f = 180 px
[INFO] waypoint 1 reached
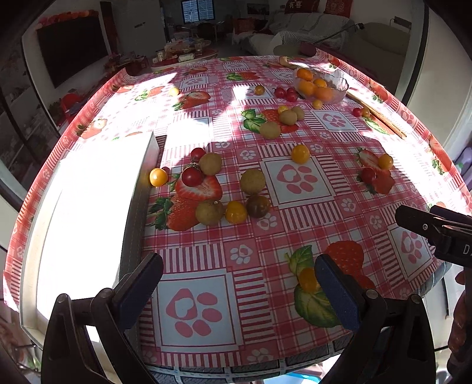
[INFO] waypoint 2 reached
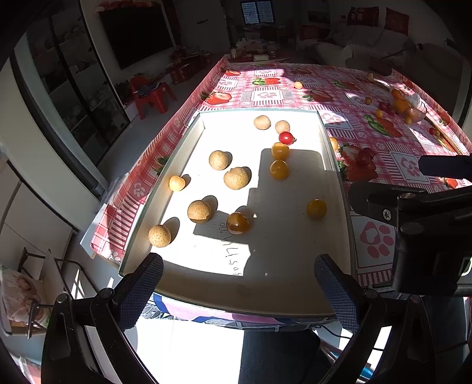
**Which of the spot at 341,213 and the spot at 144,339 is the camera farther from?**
The spot at 144,339

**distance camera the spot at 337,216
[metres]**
Roughly 0.166 m

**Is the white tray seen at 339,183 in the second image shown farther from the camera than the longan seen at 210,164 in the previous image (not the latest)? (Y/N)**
N

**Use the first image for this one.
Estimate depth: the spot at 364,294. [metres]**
Roughly 0.060 m

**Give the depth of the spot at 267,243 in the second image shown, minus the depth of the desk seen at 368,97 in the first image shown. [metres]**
-0.163 m

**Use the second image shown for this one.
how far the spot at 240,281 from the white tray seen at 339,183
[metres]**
Roughly 0.137 m

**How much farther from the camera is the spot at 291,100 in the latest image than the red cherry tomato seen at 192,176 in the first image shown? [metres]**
0.165 m

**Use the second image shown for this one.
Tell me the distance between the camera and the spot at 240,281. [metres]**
Roughly 0.154 m

